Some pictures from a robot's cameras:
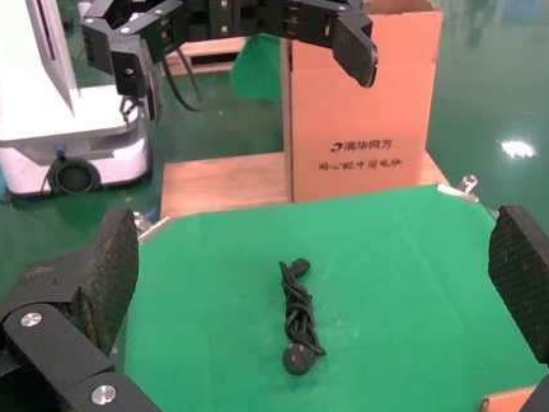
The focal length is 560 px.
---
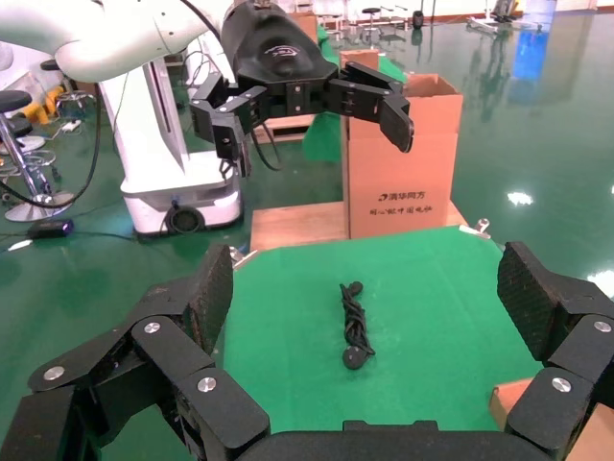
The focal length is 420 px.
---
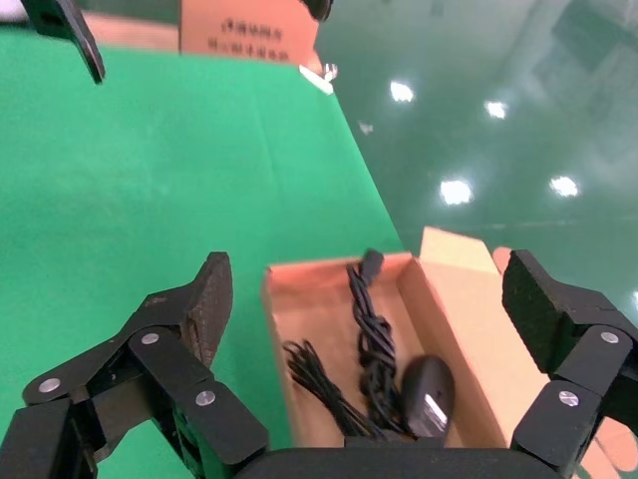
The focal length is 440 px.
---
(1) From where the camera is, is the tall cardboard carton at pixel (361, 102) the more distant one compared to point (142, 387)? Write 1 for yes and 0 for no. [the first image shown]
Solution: 1
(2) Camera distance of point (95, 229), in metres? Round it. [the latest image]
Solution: It's about 0.5 m away.
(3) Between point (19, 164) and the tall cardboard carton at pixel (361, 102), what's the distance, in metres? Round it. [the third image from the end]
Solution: Roughly 1.5 m in a straight line.
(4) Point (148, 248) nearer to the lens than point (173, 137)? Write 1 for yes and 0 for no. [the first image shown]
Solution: 1
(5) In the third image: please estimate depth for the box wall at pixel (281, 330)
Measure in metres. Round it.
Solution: That's 0.5 m.
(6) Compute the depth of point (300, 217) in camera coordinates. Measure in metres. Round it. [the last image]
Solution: Its depth is about 0.6 m.
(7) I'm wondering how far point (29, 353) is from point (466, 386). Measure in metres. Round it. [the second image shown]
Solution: My estimate is 1.9 m.
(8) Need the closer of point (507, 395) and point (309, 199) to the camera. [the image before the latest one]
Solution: Closer: point (507, 395)
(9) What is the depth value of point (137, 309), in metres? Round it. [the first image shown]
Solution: Its depth is about 0.8 m.
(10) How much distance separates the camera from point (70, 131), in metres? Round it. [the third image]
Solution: 0.6 m, roughly.
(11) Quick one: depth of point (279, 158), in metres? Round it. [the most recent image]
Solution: Looks like 0.6 m.
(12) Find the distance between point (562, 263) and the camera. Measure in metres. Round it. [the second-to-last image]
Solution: 1.7 m, roughly.
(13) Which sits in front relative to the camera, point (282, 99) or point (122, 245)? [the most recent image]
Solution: Point (122, 245) is closest.
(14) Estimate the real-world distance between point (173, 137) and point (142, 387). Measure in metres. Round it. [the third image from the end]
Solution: Around 2.1 m, point to point.
